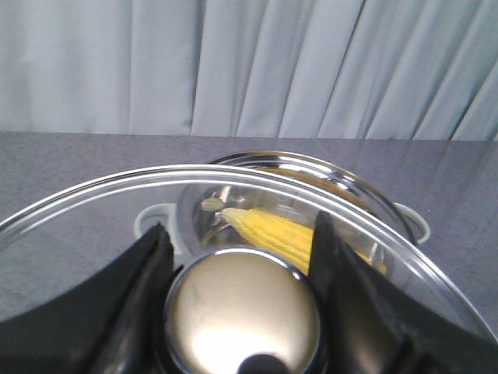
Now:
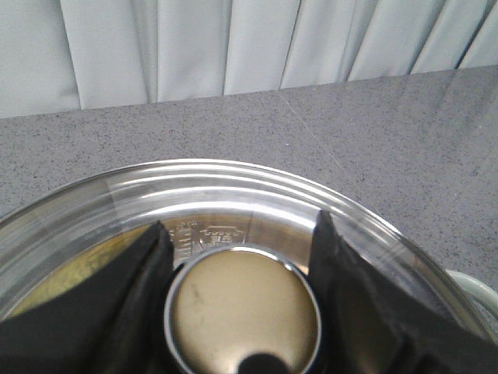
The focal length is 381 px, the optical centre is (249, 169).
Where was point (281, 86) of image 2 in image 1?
[317, 136]
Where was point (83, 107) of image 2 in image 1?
[191, 135]
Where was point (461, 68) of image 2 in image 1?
[454, 140]
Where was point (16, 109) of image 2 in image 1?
[154, 130]
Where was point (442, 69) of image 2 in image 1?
[438, 139]
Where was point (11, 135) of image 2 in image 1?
[151, 144]
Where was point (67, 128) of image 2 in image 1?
[182, 144]
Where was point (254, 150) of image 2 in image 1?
hidden
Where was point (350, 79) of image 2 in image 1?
[366, 138]
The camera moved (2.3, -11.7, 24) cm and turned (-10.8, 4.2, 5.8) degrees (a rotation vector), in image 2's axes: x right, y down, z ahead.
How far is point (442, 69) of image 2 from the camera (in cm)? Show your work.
Match in image 1: (438, 139)
Lens distortion: small
Corrected for the turn = (438, 139) rotated by (10.8, -4.2, -5.8) degrees = (403, 49)
Disparity in x = 403 - 442 = -39 px
Pixels from centre = 403 - 249 = 154 px
Depth = (focal length × move right - pixels from centre × move ahead) / disparity = (381 × 2.3 - 154 × 24) / (-39) = (876.3 - 3696) / (-39) = -2819.7 / (-39) = 72.3 cm
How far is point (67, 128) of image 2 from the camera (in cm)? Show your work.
Match in image 1: (182, 144)
Lens distortion: small
Corrected for the turn = (182, 144) rotated by (10.8, -4.2, -5.8) degrees = (144, 78)
Disparity in x = 144 - 67 = 77 px
Pixels from centre = 144 - 249 = -105 px
Depth = (focal length × move right - pixels from centre × move ahead) / disparity = (381 × 2.3 - (-105) × 24) / 77 = (876.3 - (-2520)) / 77 = 3396.3 / 77 = 44.1 cm
